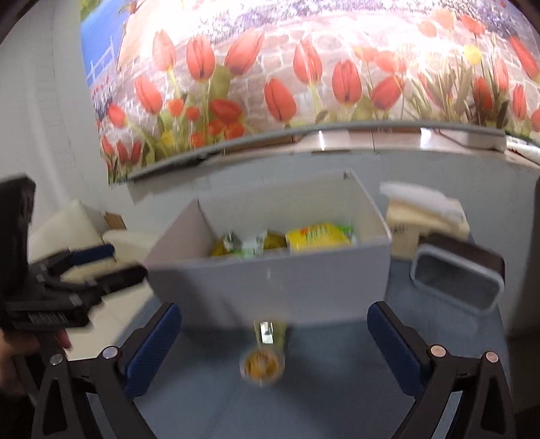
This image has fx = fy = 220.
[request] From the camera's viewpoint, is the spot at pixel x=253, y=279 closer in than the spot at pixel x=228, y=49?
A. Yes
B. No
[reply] A
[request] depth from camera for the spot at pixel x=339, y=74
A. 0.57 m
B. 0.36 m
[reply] B
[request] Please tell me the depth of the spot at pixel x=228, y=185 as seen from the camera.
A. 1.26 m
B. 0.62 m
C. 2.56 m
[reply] B
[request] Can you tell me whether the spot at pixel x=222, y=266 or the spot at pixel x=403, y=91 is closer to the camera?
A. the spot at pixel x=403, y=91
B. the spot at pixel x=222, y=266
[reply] B
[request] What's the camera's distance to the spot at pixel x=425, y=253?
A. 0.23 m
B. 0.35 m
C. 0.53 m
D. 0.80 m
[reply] A
